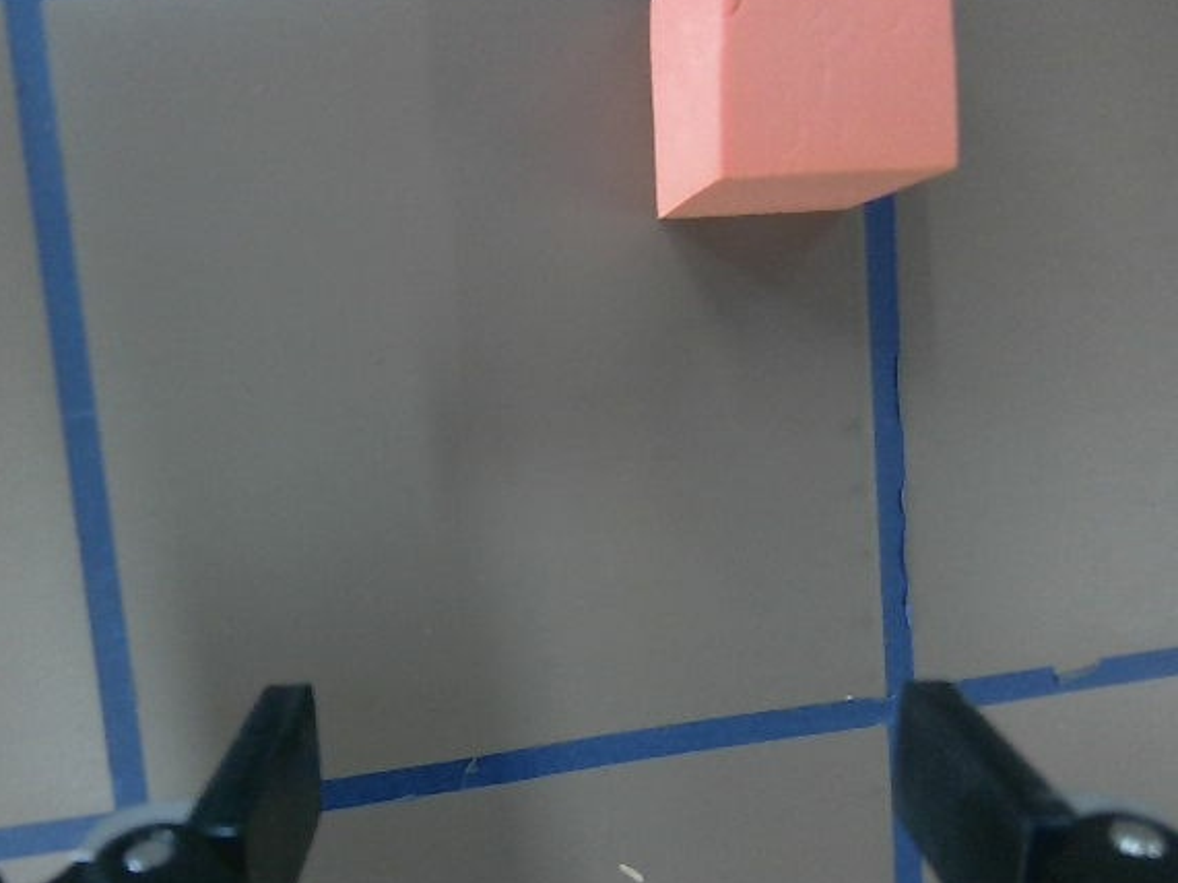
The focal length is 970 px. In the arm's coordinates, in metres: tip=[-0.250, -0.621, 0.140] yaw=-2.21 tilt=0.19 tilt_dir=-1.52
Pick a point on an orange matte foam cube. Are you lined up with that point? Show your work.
Orange matte foam cube: pixel (803, 100)
Where the gripper would land: (516, 567)
Gap right in the image ~ 0.065 m
Gap up in the image ~ 0.123 m
Image right, in the arm's axes = (cos(yaw), sin(yaw)) = (cos(-2.21), sin(-2.21)) = (-0.597, -0.803)
Image up, in the arm's axes = (-sin(yaw), cos(yaw)) = (0.803, -0.597)
Move = gap right * image right + gap up * image up = 0.065 * (-0.597, -0.803) + 0.123 * (0.803, -0.597) = (0.060, -0.126) m
Target = tip + move = (-0.250, -0.621) + (0.060, -0.126) = (-0.190, -0.747) m
Length of the move = sqrt(0.060**2 + (-0.126)**2) = 0.140 m
Lined up (within 0.02 m)? 0.140 >= 0.02, so no
